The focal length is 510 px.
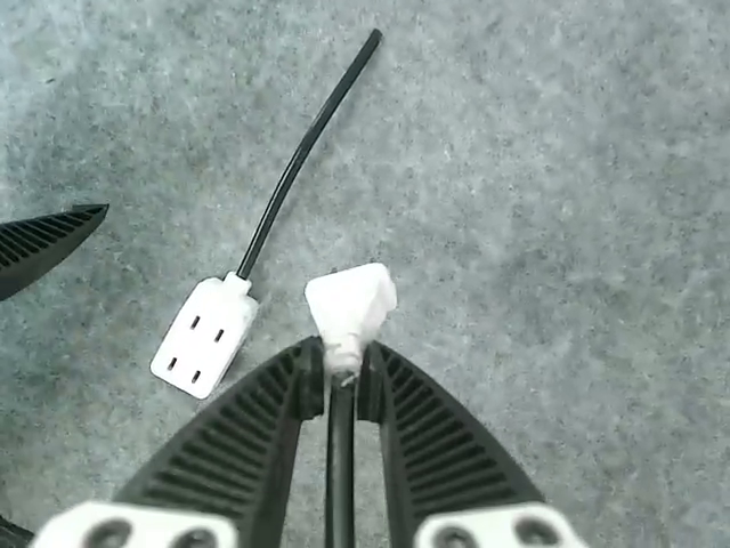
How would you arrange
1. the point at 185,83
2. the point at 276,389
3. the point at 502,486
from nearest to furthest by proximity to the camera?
the point at 502,486, the point at 276,389, the point at 185,83

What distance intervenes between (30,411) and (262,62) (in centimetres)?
20.0

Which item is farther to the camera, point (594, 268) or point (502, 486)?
point (594, 268)

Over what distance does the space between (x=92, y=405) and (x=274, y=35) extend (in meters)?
0.20

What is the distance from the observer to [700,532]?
0.886 ft

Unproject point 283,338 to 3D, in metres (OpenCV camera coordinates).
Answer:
(-0.045, 0.031, 0.249)

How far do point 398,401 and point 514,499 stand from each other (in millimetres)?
34

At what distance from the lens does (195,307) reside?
0.23 meters

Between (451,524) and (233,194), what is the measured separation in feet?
0.65

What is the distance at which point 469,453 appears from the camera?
0.09 metres

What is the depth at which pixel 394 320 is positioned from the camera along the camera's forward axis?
251 millimetres

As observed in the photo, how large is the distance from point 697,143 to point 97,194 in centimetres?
28.4

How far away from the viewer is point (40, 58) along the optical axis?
0.23 meters

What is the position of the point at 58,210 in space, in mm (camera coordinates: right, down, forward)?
(-147, -29, 239)

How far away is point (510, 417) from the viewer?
259mm

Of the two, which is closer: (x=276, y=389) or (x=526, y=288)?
(x=276, y=389)

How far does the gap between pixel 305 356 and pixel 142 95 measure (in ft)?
0.58

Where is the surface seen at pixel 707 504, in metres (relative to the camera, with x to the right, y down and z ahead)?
(0.174, 0.120, 0.269)

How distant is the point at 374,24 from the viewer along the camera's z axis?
0.24m

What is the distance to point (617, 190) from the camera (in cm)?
24.9

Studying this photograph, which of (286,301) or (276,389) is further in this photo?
(286,301)

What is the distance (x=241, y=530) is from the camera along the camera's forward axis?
0.07m

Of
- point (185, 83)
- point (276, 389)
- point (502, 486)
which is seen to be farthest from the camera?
point (185, 83)
